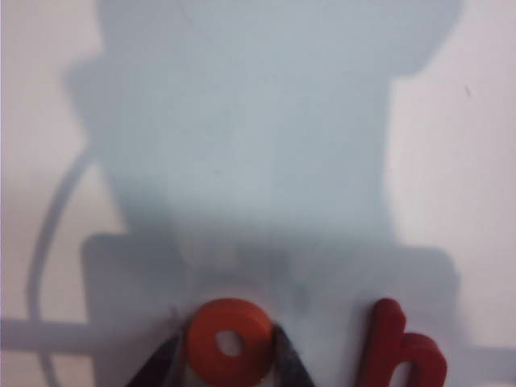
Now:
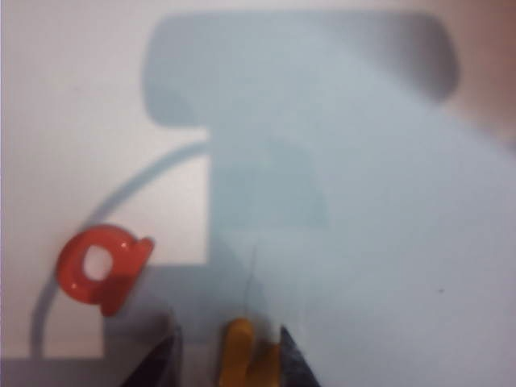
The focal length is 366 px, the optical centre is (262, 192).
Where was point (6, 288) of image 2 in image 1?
out of view
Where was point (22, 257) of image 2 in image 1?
out of view
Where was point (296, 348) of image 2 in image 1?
on the gripper
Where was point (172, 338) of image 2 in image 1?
on the gripper
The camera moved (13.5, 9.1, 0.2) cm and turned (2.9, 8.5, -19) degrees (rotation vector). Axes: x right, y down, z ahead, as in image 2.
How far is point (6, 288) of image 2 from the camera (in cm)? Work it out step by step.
In image 1: out of view, so can't triangulate
Estimated depth ~ 10.7 cm
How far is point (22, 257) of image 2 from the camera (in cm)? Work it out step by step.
In image 1: out of view, so can't triangulate
Estimated depth ~ 10.6 cm
